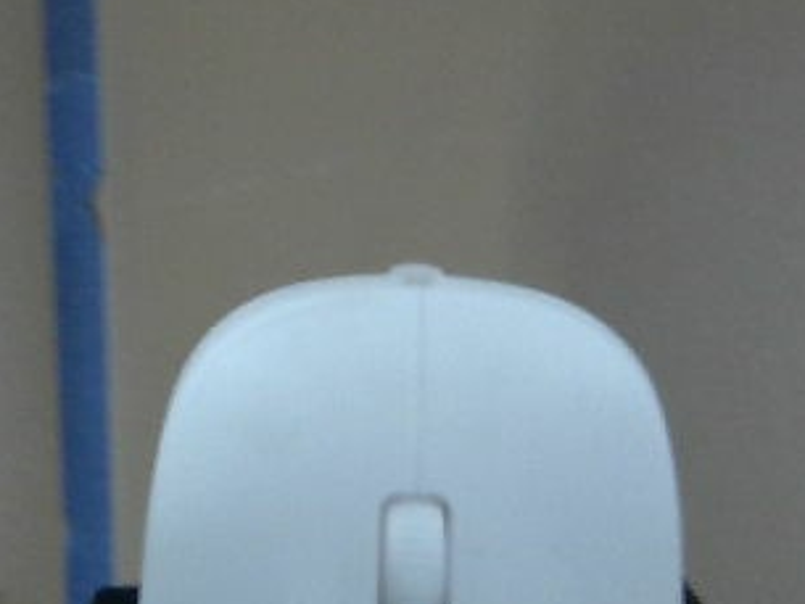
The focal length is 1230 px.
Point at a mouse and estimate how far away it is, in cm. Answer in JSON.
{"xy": [410, 594], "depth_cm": 12.8}
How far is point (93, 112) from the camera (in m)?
0.231
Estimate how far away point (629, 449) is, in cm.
13.0
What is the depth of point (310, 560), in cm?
12.9
